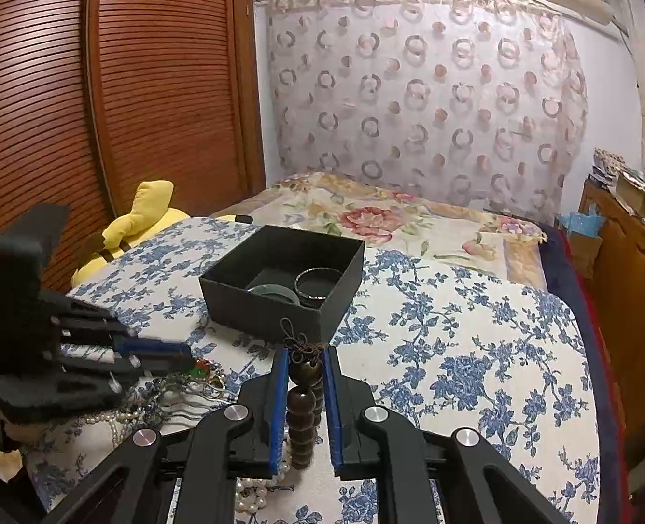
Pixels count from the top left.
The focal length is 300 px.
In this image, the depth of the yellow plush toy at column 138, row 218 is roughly 0.644 m.
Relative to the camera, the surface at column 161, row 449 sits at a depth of 0.058 m.
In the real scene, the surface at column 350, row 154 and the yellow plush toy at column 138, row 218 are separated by 1.774 m, point to point.
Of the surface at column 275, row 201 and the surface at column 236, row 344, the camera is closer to the surface at column 236, row 344.
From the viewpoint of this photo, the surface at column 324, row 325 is 0.243 m away.
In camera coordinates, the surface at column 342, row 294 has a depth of 0.280 m.
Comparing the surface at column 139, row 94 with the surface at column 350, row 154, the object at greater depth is the surface at column 350, row 154.
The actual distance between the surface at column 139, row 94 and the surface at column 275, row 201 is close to 0.736 m.
